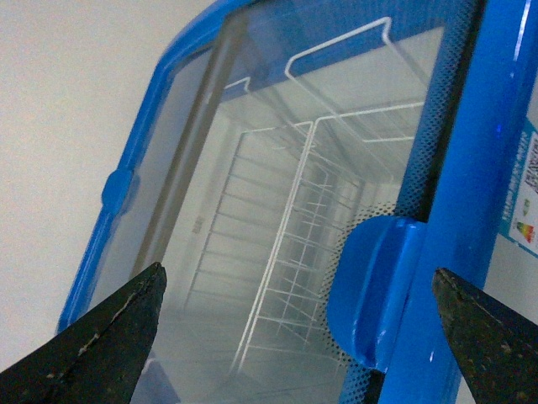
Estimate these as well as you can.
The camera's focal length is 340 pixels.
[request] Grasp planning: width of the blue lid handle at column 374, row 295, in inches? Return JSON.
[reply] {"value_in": 1.4}
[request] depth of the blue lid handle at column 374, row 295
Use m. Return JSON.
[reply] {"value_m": 0.162}
